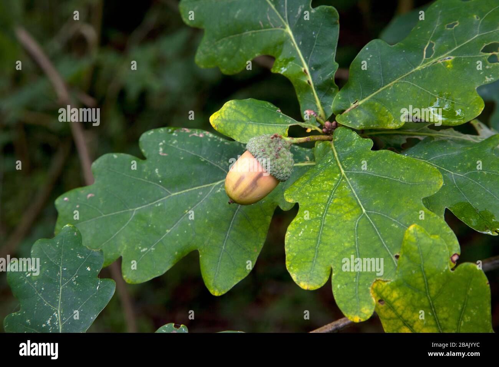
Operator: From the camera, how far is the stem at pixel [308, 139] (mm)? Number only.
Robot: 220
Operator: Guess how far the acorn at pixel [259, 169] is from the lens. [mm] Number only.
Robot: 211
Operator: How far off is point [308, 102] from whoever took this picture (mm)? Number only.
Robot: 242
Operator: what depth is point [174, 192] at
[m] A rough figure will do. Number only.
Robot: 0.24
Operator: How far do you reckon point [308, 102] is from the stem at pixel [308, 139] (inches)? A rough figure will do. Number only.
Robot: 1
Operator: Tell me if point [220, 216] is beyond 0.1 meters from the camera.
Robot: yes
